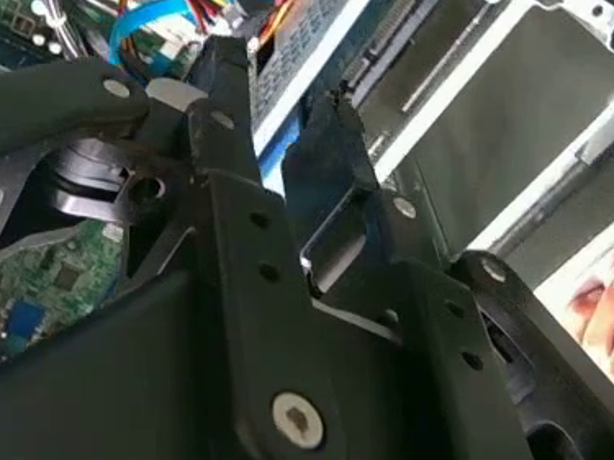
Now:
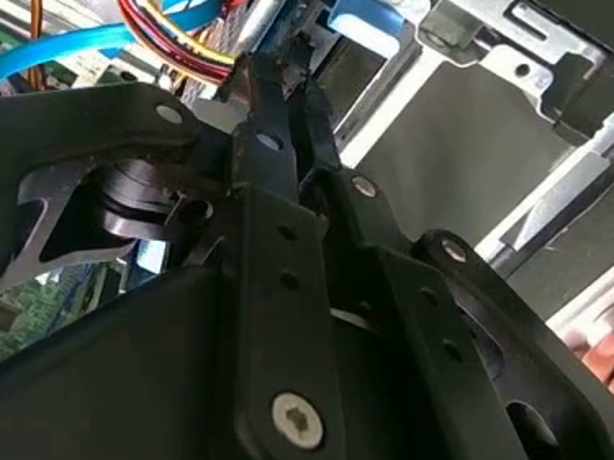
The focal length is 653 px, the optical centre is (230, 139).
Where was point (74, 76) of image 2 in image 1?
[163, 41]
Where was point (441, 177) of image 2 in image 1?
[496, 122]
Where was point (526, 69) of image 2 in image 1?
[600, 10]
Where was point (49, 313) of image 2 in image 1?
[110, 273]
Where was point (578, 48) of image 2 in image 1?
out of view
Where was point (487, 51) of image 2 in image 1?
out of view
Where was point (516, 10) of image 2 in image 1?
out of view
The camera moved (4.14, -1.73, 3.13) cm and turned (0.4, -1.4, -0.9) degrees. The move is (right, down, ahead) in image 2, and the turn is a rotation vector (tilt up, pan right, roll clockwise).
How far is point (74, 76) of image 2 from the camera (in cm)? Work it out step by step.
In image 1: (163, 41)
Lens distortion: small
Without the rotation = (163, 41) rotated by (-0.4, 1.4, 0.9) degrees = (181, 45)
Shift in x = 181 - 74 = 107 px
Pixels from centre = 181 - 230 = -49 px
Depth = (focal length * move right - pixels from centre * move ahead) / shift = (653 * 4.14 - (-49) * 3.13) / 107 = (2703.42 - (-153.37)) / 107 = 2856.79 / 107 = 26.7 cm
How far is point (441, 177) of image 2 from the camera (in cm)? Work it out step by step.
In image 1: (496, 122)
Lens distortion: small
Without the rotation = (496, 122) rotated by (-0.4, 1.4, 0.9) degrees = (515, 131)
Shift in x = 515 - 441 = 74 px
Pixels from centre = 515 - 230 = 285 px
Depth = (focal length * move right - pixels from centre * move ahead) / shift = (653 * 4.14 - 285 * 3.13) / 74 = (2703.42 - 892.05) / 74 = 1811.37 / 74 = 24.5 cm
